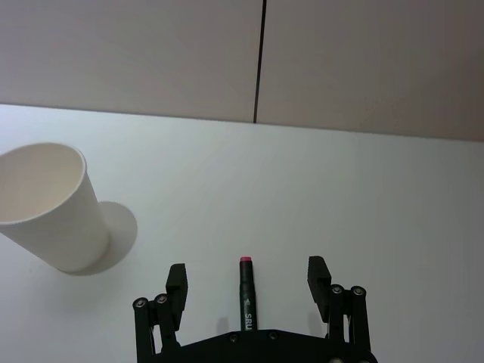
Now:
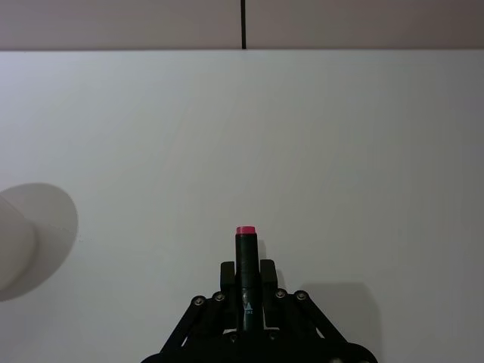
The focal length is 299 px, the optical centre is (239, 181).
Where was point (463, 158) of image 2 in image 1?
[400, 207]
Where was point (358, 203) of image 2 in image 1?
[328, 231]
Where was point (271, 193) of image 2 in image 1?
[270, 220]
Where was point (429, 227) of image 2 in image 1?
[374, 249]
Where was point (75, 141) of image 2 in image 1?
[135, 176]
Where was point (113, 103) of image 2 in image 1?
[162, 153]
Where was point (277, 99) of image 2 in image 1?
[277, 159]
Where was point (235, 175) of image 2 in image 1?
[246, 207]
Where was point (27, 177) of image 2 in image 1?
[101, 198]
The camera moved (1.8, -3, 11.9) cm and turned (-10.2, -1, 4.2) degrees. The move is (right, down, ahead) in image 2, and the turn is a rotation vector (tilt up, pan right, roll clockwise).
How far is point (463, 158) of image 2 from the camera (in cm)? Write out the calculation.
Same point in image 1: (400, 207)
Lens distortion: small
With the camera's turn undone = (400, 207) rotated by (10.2, 1, -4.2) degrees = (407, 141)
Parallax in x = 407 − 463 = -56 px
Pixels from centre = 407 − 239 = 168 px
Depth = (focal length × move right − pixels from centre × move ahead) / parallax = (299 × 1.8 − 168 × 11.9) / (-56) = (538.2 − 1999.2) / (-56) = -1461 / (-56) = 26.1 cm
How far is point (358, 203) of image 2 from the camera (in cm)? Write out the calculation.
Same point in image 1: (328, 231)
Lens distortion: small
With the camera's turn undone = (328, 231) rotated by (10.2, 1, -4.2) degrees = (334, 171)
Parallax in y = 171 − 203 = -32 px
Pixels from centre = 171 − 181 = -10 px
Depth = (focal length × move down − pixels from centre × move ahead) / parallax = (299 × (-3) − (-10) × 11.9) / (-32) = (-897 − (-119)) / (-32) = -778 / (-32) = 24.3 cm
